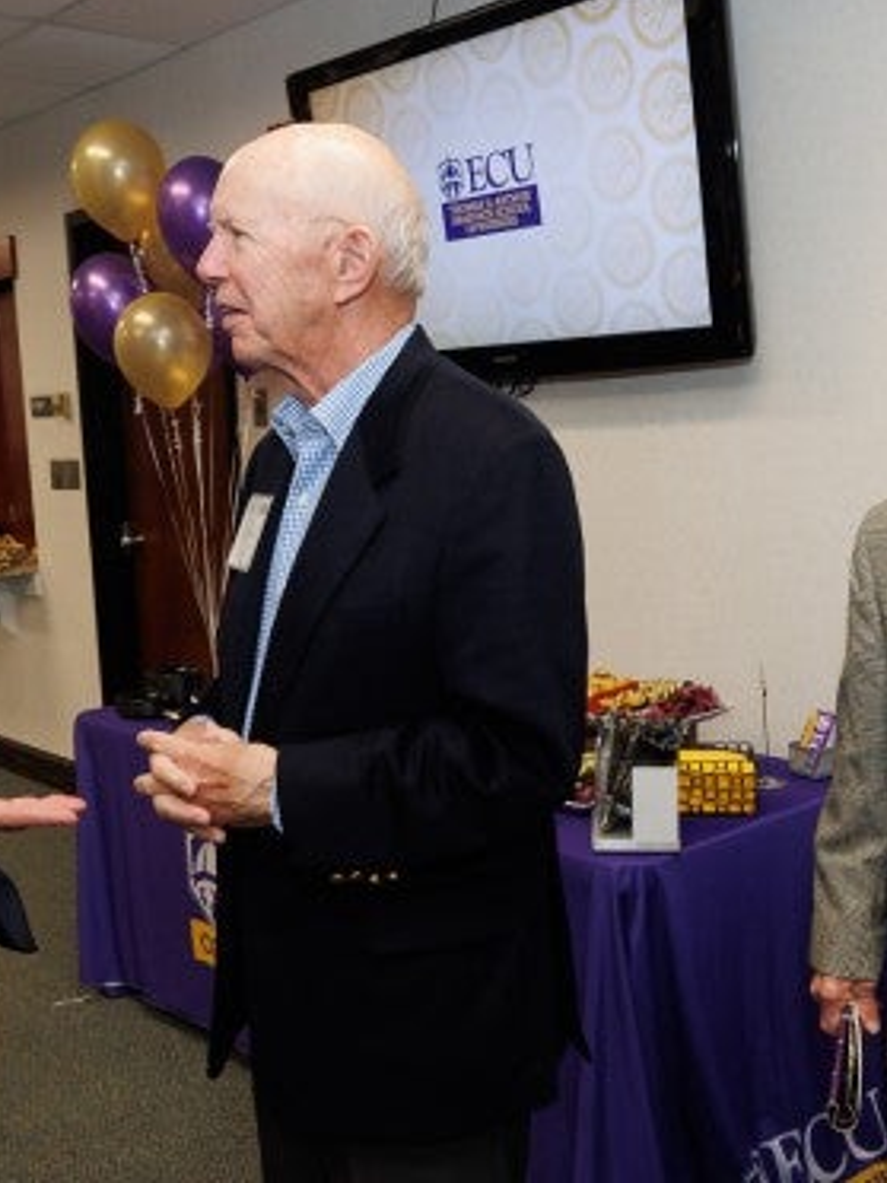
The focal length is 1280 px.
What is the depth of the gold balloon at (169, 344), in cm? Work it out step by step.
Endpoints: (163, 291), (163, 410)
Physical size: about 31.8 cm
Size in the image = 410 - 291 = 119 px
Distance from the camera = focal length * physical size / size in the image = 1280 * 31.8 / 119 = 342.1 cm
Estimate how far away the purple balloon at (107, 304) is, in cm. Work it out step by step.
Endpoints: (107, 251), (107, 362)
Physical size: about 33.0 cm
Size in the image = 362 - 251 = 111 px
Distance from the camera = focal length * physical size / size in the image = 1280 * 33.0 / 111 = 380.5 cm
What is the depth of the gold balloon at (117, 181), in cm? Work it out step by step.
Endpoints: (118, 119), (118, 240)
Physical size: about 34.2 cm
Size in the image = 240 - 119 = 121 px
Distance from the camera = focal length * physical size / size in the image = 1280 * 34.2 / 121 = 361.8 cm
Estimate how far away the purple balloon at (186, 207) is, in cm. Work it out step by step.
Endpoints: (204, 154), (186, 271)
Physical size: about 30.0 cm
Size in the image = sqrt((204 - 186)^2 + (271 - 154)^2) = 118 px
Distance from the camera = focal length * physical size / size in the image = 1280 * 30.0 / 118 = 325.4 cm
